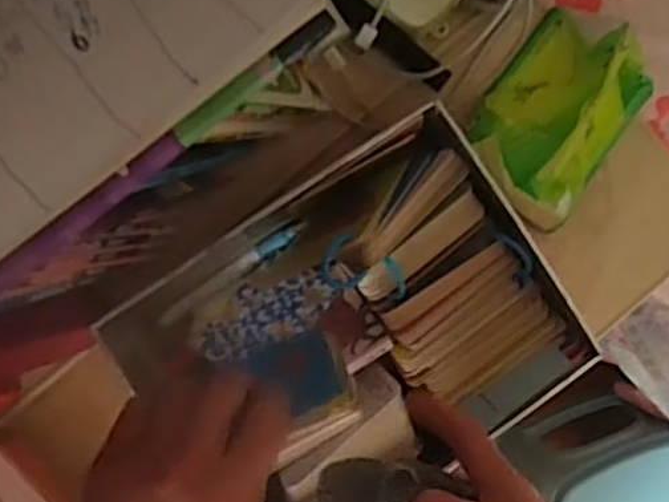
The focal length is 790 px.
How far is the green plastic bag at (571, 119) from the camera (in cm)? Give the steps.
Opposite edges: (627, 25), (508, 198)
Physical size ≈ 14.1 cm
Size in pixels = √((627 - 508)² + (198 - 25)²) = 210 px
Depth = focal length · physical size / size in pixels = 790 · 14.1 / 210 = 53.0 cm
